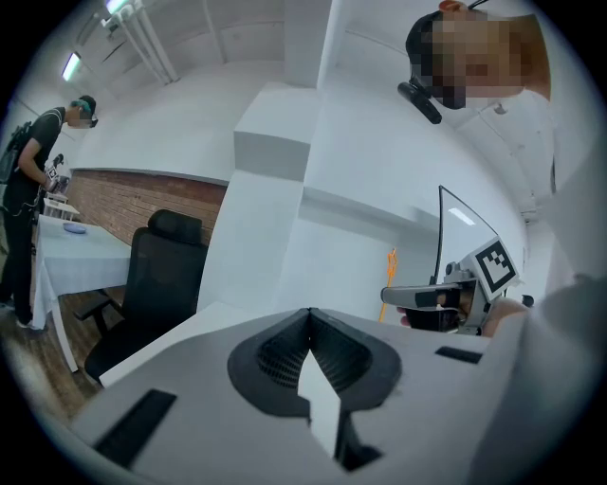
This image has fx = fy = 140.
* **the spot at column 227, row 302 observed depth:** 65.6 cm.
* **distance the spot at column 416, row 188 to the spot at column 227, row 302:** 141.2 cm.
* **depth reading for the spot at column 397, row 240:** 95.3 cm.
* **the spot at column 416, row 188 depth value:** 84.2 cm.
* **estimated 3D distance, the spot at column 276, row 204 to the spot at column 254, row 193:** 13.4 cm.
